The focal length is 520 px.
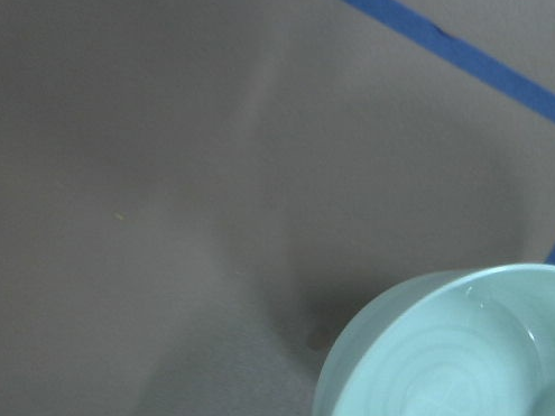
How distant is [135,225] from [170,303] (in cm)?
3.4

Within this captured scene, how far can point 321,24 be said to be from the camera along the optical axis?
0.617 feet

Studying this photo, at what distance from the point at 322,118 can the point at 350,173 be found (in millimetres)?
24

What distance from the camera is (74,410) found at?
21.3cm

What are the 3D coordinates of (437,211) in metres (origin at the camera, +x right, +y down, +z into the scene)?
(0.064, 0.001, 0.209)

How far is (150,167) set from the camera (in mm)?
194

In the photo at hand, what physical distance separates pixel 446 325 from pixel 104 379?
0.14 meters

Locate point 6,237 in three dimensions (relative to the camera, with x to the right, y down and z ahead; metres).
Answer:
(-0.101, 0.011, 0.195)

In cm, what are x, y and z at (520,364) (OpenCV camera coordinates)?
(9.7, 6.2, 20.9)

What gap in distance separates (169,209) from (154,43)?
0.06 metres

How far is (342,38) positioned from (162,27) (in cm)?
6.6

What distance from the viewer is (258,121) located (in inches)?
7.64

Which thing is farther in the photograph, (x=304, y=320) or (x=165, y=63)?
(x=304, y=320)

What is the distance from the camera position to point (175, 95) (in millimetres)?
189

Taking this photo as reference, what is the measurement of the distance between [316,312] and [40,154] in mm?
122

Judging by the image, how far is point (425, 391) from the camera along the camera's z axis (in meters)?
0.21

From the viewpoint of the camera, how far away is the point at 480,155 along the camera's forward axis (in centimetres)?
20.5

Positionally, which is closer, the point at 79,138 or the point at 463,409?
the point at 79,138

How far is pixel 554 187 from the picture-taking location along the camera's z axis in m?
0.21

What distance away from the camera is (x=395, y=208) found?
0.678ft
